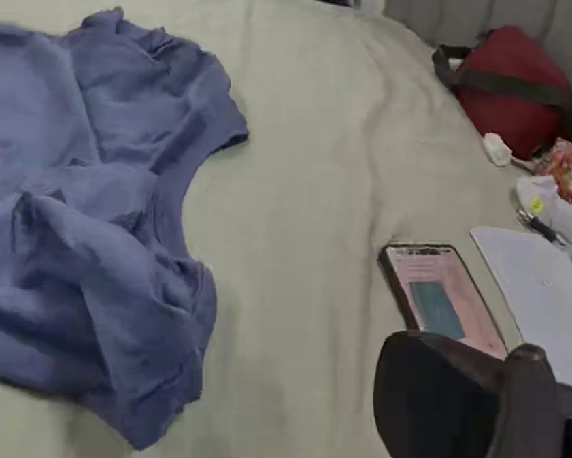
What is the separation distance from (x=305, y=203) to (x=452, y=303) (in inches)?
5.30

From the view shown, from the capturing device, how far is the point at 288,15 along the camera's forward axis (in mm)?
765

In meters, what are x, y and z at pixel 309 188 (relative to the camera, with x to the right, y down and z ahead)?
(0.019, -0.033, 0.320)

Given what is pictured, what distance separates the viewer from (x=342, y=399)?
0.665ft

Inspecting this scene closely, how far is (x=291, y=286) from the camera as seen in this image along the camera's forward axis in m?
0.24

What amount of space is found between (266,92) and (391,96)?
20.6cm

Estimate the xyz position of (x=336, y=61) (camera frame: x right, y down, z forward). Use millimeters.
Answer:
(92, -260, 585)

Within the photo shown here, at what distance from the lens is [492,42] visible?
568 mm

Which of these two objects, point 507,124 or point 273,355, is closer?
point 273,355

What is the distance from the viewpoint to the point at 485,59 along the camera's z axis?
563 mm

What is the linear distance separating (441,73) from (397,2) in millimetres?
459

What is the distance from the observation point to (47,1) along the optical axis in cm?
51.8

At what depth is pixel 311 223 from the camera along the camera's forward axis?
0.952 feet

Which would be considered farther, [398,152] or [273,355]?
[398,152]

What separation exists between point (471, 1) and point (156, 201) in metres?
0.81

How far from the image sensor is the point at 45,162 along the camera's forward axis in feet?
0.79

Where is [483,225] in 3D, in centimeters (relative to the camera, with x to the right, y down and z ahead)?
(19.6, 0.4, 36.1)

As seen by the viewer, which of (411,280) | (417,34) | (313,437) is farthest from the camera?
(417,34)

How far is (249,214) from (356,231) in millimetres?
84

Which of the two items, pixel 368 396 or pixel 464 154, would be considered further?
pixel 464 154

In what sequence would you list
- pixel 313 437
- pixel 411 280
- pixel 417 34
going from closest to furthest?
pixel 313 437 < pixel 411 280 < pixel 417 34

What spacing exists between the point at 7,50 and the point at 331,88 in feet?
1.39

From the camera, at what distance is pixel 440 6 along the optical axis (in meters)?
0.80
